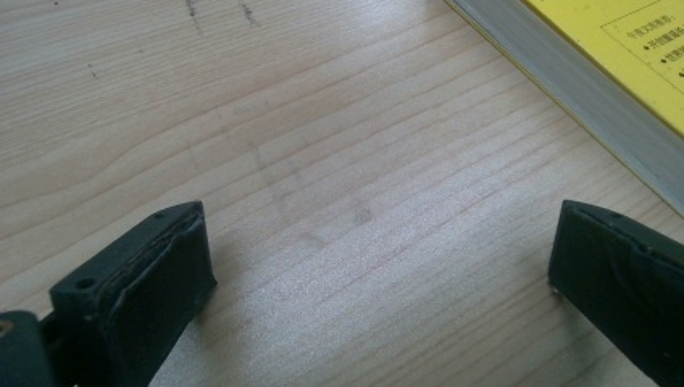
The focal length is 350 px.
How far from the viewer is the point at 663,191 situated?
0.105 meters

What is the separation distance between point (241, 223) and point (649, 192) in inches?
4.97

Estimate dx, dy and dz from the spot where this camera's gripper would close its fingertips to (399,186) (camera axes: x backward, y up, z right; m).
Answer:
(0.004, 0.010, 0.008)

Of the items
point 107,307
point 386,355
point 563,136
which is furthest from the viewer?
point 563,136

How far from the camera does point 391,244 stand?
0.102 meters

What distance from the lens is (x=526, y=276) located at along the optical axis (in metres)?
0.098

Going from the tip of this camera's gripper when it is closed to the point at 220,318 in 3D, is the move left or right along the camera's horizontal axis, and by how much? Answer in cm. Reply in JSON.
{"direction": "left", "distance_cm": 4.2}

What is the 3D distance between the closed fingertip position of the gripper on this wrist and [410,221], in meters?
0.014

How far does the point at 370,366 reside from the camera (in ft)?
0.290

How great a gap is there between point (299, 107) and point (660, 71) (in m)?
0.112

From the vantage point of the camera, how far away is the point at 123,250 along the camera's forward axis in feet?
0.211

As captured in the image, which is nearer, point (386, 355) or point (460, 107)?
point (386, 355)

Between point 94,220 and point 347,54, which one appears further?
point 347,54

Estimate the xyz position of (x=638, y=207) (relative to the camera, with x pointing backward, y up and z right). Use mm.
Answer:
(-106, -4, 90)

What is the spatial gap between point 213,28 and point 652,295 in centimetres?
15.9

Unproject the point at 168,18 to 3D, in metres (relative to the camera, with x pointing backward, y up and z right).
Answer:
(-0.145, 0.073, -0.073)

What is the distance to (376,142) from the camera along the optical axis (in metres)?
0.117

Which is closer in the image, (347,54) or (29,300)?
(29,300)

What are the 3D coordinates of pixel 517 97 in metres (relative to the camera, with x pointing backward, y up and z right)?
(-0.125, 0.035, 0.063)

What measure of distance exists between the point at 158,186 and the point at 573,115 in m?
0.140

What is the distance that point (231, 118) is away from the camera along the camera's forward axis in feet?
0.400

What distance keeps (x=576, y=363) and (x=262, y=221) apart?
0.092 m

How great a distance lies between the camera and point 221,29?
142mm

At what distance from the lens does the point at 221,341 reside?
9.1 centimetres

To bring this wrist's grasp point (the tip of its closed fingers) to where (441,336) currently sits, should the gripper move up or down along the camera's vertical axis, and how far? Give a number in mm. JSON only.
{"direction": "down", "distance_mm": 30}

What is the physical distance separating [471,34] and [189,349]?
147mm

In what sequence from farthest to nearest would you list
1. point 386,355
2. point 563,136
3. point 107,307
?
point 563,136
point 386,355
point 107,307
